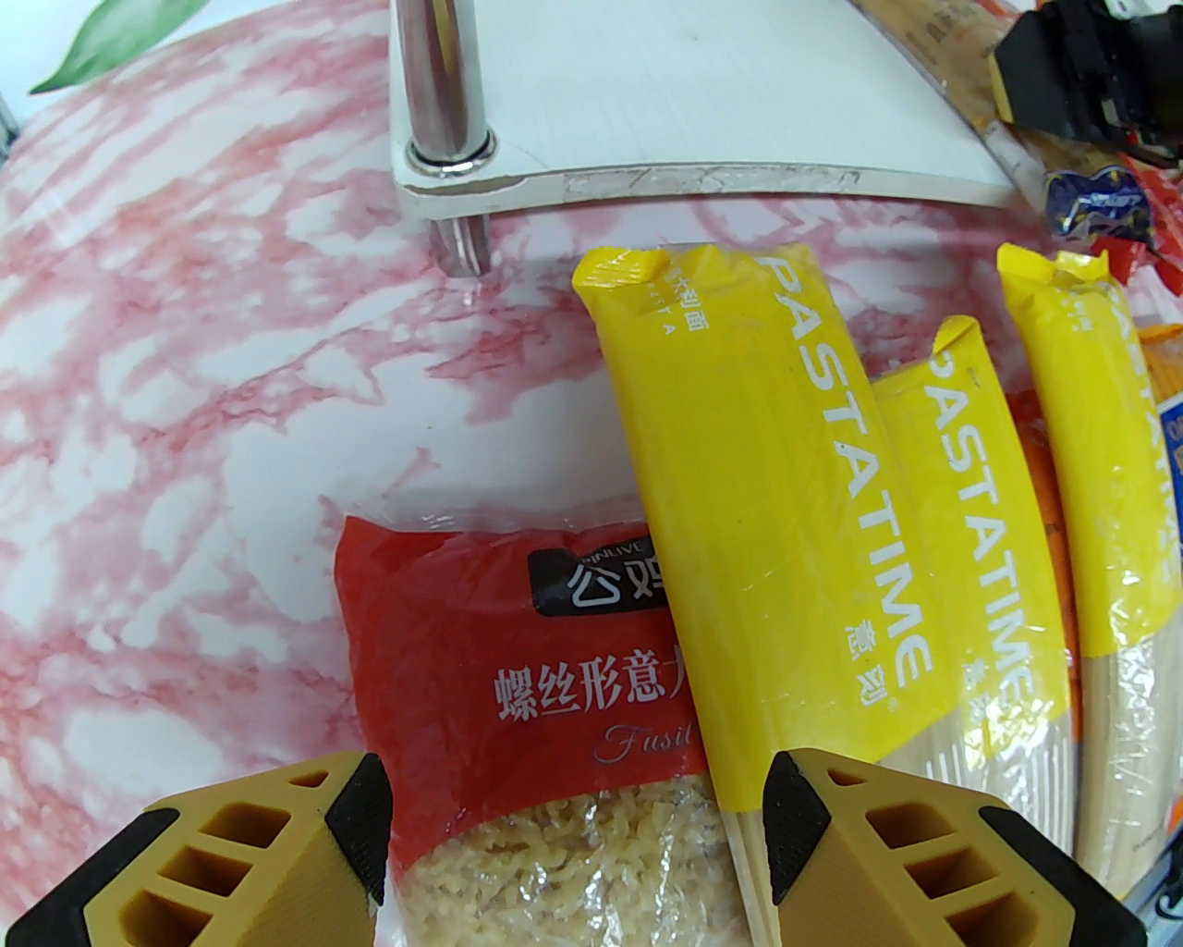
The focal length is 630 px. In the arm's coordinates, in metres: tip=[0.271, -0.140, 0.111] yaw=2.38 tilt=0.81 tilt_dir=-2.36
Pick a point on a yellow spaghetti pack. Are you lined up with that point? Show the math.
Yellow spaghetti pack: at (1069, 311)
Spot straight below the gripper: (536, 738)
Offset right in the picture ~ 0.195 m
Offset up in the picture ~ 0.125 m
Picture right, in the arm's axes = (cos(yaw), sin(yaw)) = (cos(2.38), sin(2.38)) = (-0.724, 0.690)
Picture up, in the arm's axes = (-sin(yaw), cos(yaw)) = (-0.690, -0.724)
Move = offset right * picture right + offset up * picture up = 0.195 * (-0.724, 0.690) + 0.125 * (-0.690, -0.724) = (-0.227, 0.044) m
Target = tip + move = (0.271, -0.140) + (-0.227, 0.044) = (0.044, -0.096) m
Distance to move = sqrt((-0.227)**2 + 0.044**2) = 0.231 m
Lined up (within 0.02 m)? 0.231 >= 0.02, so no
